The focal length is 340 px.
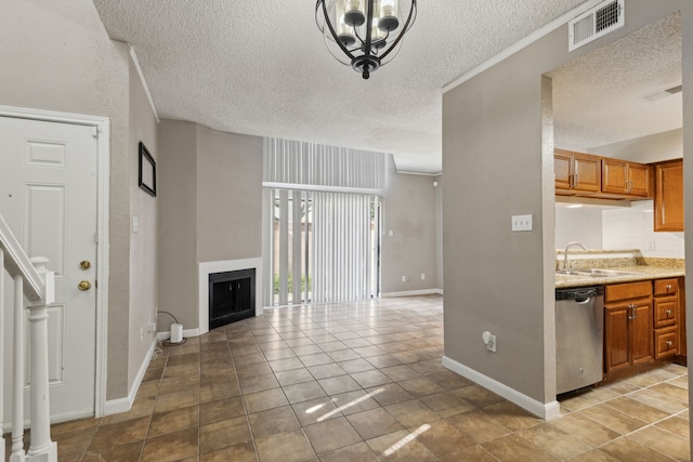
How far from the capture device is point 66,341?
231 centimetres

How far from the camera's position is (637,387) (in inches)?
112

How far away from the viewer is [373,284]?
22.3 ft

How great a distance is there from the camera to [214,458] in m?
1.93

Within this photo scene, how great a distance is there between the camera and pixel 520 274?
2.49 m

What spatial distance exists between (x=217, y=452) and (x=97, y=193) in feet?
6.22

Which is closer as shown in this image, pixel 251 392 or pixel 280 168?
pixel 251 392

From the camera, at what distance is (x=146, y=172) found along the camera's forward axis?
123 inches

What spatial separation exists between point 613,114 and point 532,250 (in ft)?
6.93

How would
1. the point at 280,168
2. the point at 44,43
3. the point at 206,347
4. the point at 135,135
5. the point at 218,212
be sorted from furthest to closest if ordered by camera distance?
the point at 280,168 > the point at 218,212 > the point at 206,347 > the point at 135,135 > the point at 44,43

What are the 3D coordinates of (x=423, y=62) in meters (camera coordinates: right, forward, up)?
(0.63, 2.78, 1.38)

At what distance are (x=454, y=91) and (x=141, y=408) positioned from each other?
12.0 feet

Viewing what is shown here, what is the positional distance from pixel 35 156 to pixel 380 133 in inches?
142

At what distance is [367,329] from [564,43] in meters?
3.65

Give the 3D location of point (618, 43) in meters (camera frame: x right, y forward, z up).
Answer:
(1.62, 2.02, 1.11)

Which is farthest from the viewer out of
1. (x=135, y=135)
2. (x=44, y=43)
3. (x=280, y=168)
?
(x=280, y=168)

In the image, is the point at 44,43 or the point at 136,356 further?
the point at 136,356

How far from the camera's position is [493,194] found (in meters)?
2.73

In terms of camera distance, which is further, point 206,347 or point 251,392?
point 206,347

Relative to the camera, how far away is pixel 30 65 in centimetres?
228

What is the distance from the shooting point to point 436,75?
2.99 metres

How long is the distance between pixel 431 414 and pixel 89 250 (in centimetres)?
266

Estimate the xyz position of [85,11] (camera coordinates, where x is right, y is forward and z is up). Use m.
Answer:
(-1.81, 2.36, 1.52)
